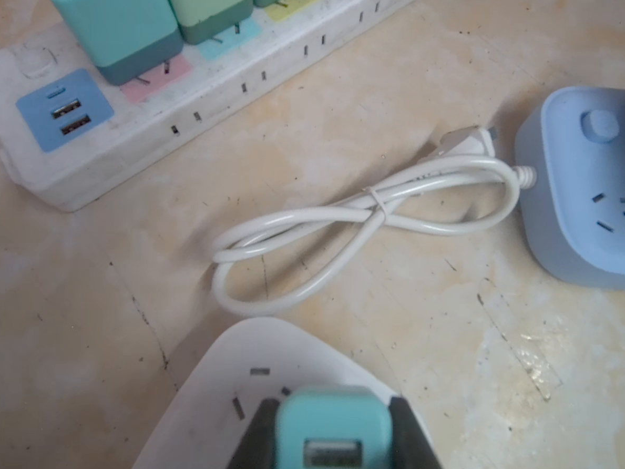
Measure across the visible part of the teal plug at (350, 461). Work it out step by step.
Physical size ≈ 2.5 cm
Edge pixels: (275, 461), (392, 461)
Apparent size = 392 - 275 = 117 px
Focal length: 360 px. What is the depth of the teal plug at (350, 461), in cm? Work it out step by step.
Depth = focal length × physical size / apparent size = 360 × 2.5 / 117 = 7.7 cm
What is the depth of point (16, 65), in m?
0.17
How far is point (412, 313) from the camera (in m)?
0.17
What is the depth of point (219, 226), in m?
0.18
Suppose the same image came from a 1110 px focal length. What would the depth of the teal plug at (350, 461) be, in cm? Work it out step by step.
Depth = focal length × physical size / apparent size = 1110 × 2.5 / 117 = 23.7 cm
